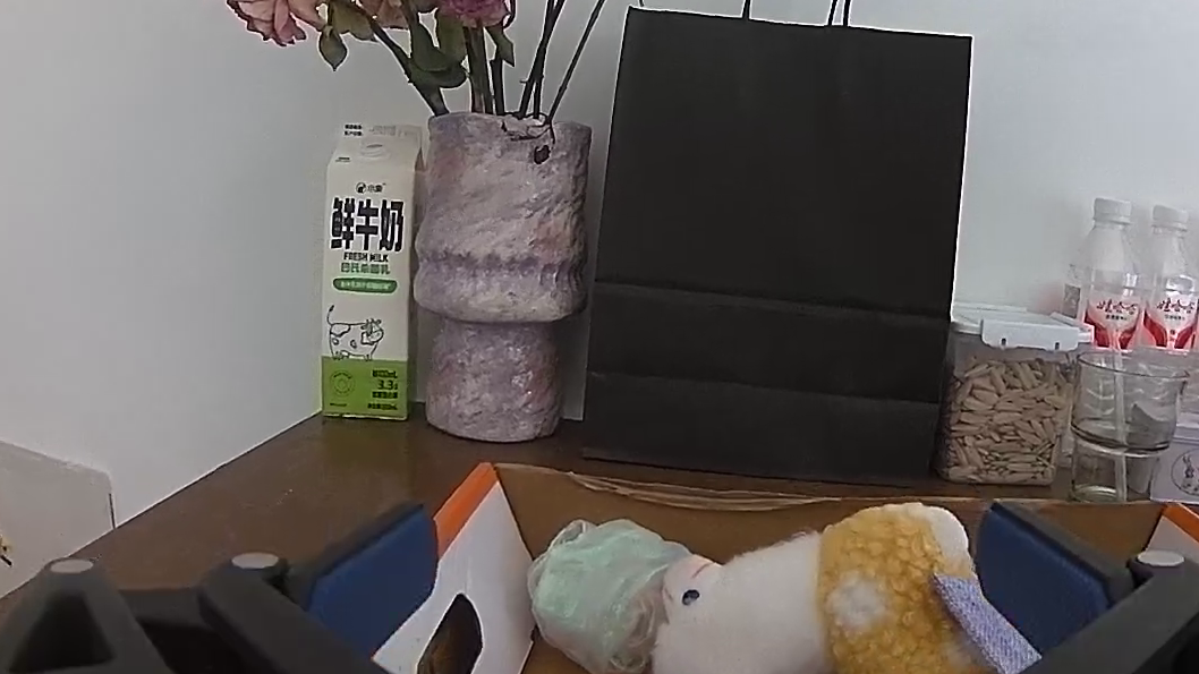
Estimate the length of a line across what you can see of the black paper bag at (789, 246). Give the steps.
Actual span: about 24.7 cm
Edges: (601, 229), (953, 262)
Apparent span = sqrt((953 - 601)^2 + (262 - 229)^2) = 354 px
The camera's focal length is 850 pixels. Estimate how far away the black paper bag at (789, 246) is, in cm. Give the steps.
Distance = focal length * actual span / apparent span = 850 * 24.7 / 354 = 59.3 cm
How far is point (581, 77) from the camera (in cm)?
67.2
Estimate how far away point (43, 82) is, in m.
0.707
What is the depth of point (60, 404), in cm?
75.0
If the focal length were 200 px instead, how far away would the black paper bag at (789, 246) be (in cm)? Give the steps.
Distance = focal length * actual span / apparent span = 200 * 24.7 / 354 = 14.0 cm
